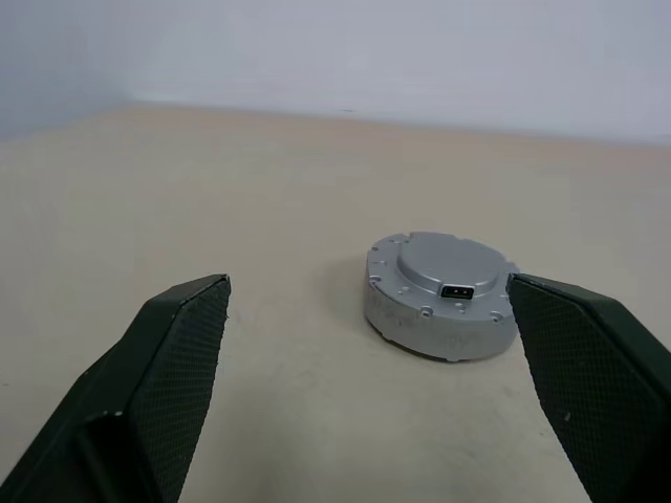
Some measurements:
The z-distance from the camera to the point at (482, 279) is 20.7 centimetres.
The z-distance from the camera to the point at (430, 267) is 21.5 centimetres.
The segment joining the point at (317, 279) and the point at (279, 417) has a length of 11.2 centimetres.
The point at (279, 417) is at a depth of 16.9 centimetres.
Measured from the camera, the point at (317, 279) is 26.9 centimetres away.
